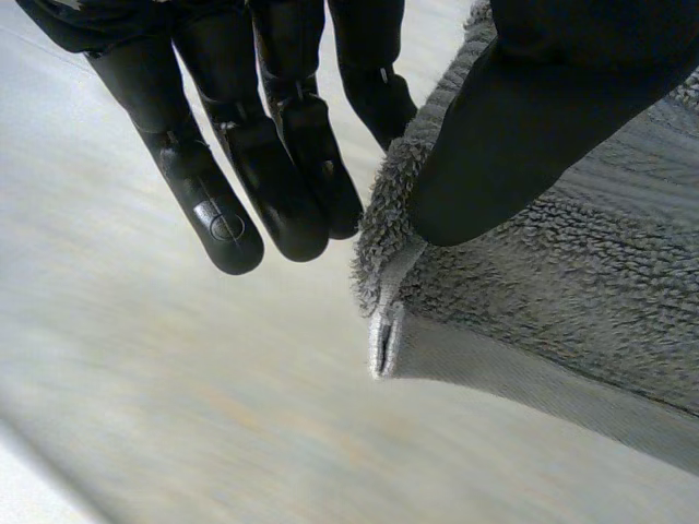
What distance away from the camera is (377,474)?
1.692ft

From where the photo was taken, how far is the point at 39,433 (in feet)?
2.094

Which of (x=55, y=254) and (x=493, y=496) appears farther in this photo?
(x=55, y=254)

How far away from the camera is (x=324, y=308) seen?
1.880 feet

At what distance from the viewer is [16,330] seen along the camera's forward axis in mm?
687

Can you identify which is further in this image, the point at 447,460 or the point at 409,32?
the point at 409,32

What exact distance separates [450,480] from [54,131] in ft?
2.774

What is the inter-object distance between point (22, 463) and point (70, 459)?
84 millimetres

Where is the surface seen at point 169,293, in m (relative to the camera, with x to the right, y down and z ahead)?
(-0.269, 0.041, 0.636)

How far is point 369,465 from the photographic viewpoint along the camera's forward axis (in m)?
0.520

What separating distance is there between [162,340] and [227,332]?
0.106 meters

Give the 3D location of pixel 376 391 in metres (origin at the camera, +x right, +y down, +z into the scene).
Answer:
(0.032, 0.157, 0.535)

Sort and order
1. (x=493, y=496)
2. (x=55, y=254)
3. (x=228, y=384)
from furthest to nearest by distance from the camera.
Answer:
(x=55, y=254) → (x=228, y=384) → (x=493, y=496)

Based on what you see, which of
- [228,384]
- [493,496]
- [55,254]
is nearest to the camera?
[493,496]

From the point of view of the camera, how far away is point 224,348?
1.957 ft

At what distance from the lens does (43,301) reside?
0.685m

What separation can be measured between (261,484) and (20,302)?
50.3 cm

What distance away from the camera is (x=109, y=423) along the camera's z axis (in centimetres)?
61.4

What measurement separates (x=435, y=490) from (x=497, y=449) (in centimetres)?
8.7

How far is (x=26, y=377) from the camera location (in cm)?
66.4

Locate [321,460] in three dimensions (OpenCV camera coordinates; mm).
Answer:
(-36, 244, 535)

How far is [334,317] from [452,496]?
0.832 feet

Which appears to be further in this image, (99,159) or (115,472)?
(99,159)
